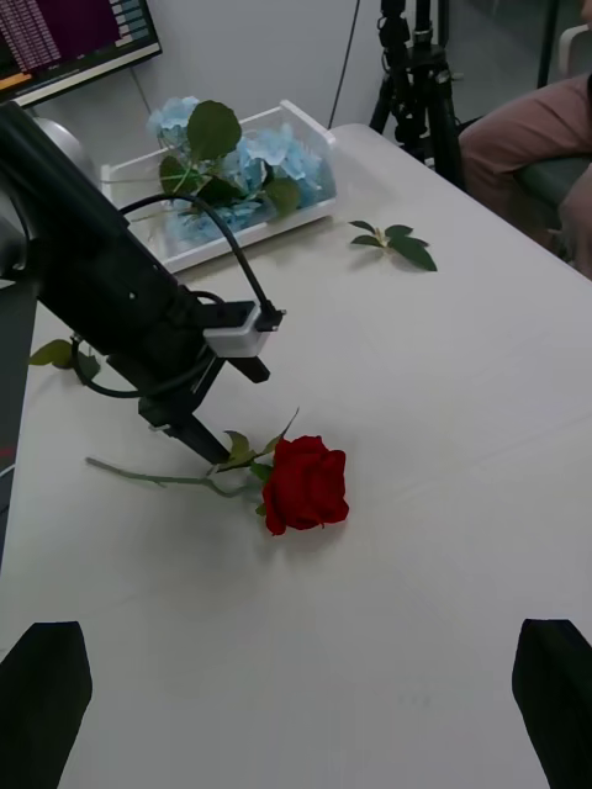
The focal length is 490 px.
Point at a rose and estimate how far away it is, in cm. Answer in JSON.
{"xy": [302, 483], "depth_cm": 41.7}
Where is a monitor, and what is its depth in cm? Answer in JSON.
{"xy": [37, 51], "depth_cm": 166.7}
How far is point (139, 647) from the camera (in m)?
0.404
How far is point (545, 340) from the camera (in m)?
0.530
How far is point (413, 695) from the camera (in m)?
0.340
